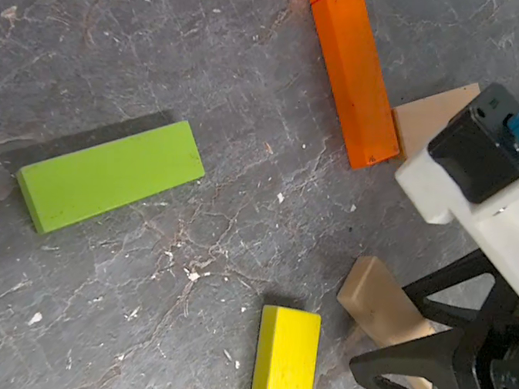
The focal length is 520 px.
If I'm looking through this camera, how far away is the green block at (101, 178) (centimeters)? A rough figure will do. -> 21 cm
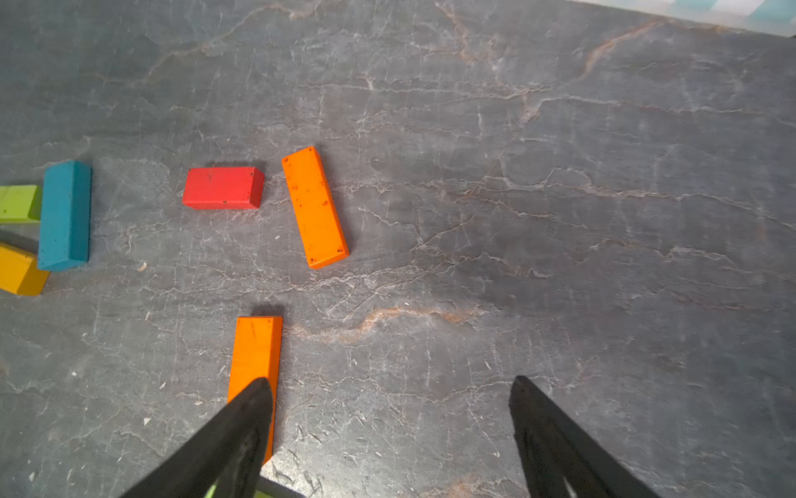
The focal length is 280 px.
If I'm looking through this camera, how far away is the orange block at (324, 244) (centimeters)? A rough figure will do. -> 21 cm
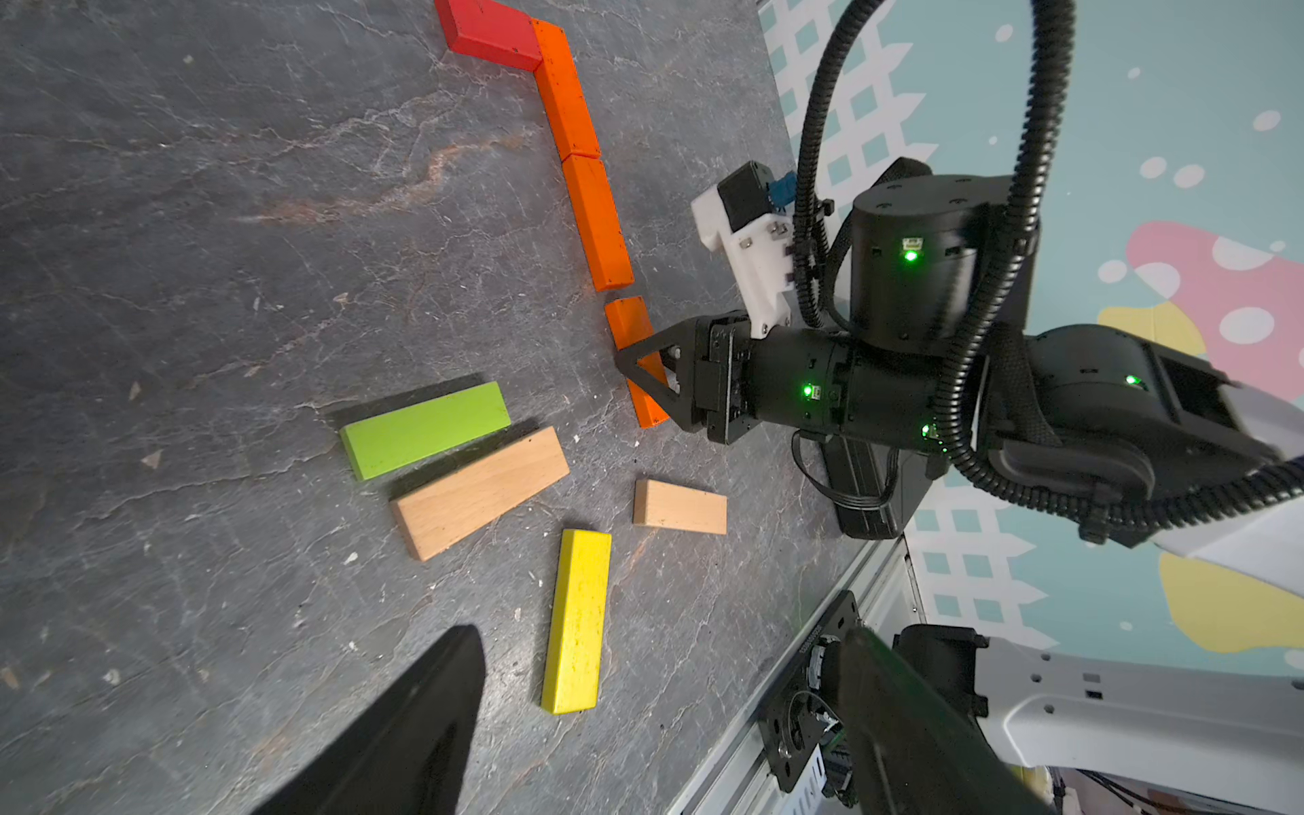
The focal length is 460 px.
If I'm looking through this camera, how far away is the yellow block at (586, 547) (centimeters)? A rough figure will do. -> 27 cm
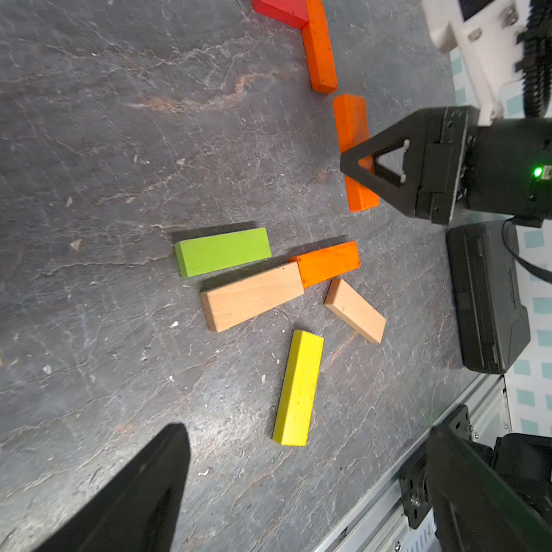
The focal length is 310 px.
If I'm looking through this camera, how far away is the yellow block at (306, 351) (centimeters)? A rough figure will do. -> 28 cm
